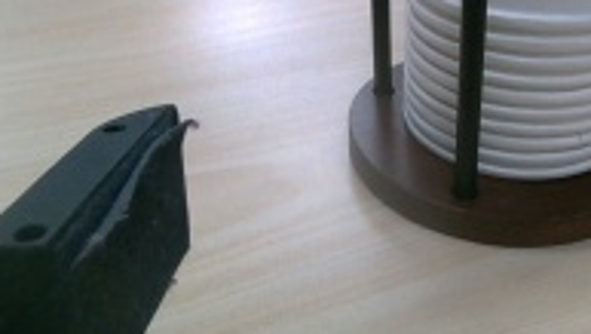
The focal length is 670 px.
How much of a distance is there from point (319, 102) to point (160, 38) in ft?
0.33

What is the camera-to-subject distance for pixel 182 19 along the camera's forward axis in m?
0.34

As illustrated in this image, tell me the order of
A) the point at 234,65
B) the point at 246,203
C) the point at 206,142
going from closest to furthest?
1. the point at 246,203
2. the point at 206,142
3. the point at 234,65

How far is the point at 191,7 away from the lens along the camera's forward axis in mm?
354

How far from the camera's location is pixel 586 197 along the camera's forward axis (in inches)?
7.53

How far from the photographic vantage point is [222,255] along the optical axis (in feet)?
0.65

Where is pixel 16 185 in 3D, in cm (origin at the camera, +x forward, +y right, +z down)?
(23.3, -9.2, 0.5)

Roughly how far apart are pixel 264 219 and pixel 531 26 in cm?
9.8

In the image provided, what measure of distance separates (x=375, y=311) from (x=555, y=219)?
0.06 metres

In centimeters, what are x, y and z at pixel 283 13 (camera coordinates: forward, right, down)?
(34.2, -0.6, -8.0)

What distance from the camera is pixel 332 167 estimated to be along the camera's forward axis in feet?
0.76

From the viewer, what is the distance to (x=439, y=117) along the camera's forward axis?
0.20 metres

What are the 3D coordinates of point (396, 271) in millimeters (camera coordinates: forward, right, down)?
(189, 29, 29)

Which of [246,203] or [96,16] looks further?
[96,16]

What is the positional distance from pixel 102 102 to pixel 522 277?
6.97 inches

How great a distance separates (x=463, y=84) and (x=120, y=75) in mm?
171

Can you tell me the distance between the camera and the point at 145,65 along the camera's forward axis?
300 mm

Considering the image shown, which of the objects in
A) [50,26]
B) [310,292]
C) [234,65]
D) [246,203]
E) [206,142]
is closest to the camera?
[310,292]

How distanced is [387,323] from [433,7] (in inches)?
3.43

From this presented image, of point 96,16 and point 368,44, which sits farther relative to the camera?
point 96,16

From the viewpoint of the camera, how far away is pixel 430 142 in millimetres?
211

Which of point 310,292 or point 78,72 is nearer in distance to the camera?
point 310,292

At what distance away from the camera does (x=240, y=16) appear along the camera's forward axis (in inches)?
13.44
